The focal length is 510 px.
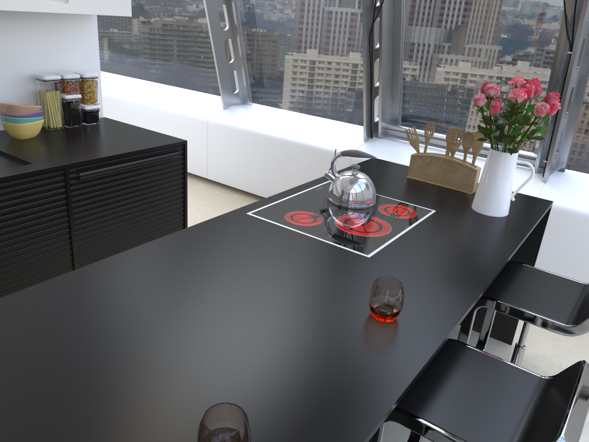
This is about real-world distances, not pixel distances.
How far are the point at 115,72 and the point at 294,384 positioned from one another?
5855 millimetres

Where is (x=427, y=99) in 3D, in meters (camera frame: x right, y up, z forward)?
(1.02, 0.93, 3.92)

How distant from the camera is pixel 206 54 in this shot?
5.06 metres

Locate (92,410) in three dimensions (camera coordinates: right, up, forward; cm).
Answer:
(-41, -38, 103)

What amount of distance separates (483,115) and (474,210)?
427 millimetres

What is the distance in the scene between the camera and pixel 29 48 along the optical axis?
297 centimetres

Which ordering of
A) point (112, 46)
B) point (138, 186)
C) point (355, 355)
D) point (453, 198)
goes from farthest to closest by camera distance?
point (112, 46) > point (138, 186) > point (453, 198) > point (355, 355)

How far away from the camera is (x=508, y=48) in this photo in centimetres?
338

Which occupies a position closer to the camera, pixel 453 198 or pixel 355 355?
pixel 355 355

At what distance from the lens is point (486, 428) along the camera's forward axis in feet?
4.02

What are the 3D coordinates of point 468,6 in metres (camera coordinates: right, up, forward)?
(1.16, 1.42, 3.39)

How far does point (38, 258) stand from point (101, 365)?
159 cm

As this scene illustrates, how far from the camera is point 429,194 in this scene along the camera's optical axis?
2.49 meters

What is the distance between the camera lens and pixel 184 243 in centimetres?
177

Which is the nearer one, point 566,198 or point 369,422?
point 369,422

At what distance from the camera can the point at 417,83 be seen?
3894 millimetres

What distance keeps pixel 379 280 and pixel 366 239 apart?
489 mm

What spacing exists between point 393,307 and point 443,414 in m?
0.29

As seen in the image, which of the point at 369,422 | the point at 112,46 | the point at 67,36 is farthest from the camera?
the point at 112,46

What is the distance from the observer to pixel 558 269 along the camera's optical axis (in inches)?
129

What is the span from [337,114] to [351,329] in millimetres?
3375

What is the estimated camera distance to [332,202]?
7.43 ft

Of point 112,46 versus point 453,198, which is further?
point 112,46
